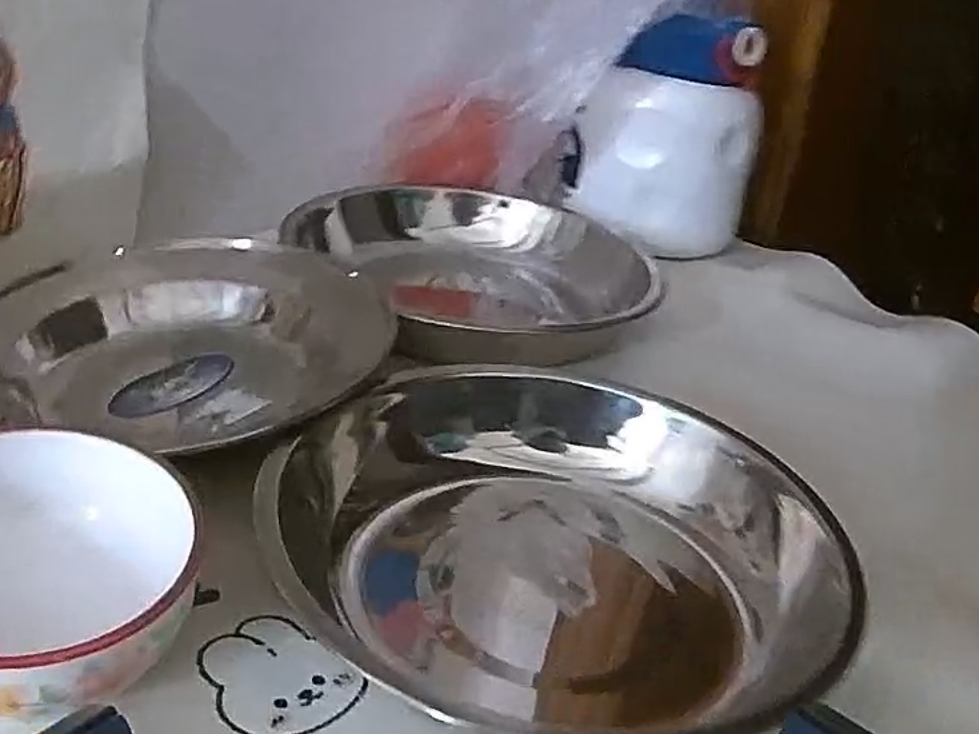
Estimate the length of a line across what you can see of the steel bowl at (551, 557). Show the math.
Physical span ≈ 16.2 cm
Edge pixels: (254, 498), (863, 617)
Apparent span = √((863 - 254)² + (617 - 498)²) = 621 px
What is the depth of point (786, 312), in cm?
48.6
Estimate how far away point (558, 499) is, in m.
0.31
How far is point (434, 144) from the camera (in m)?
0.47
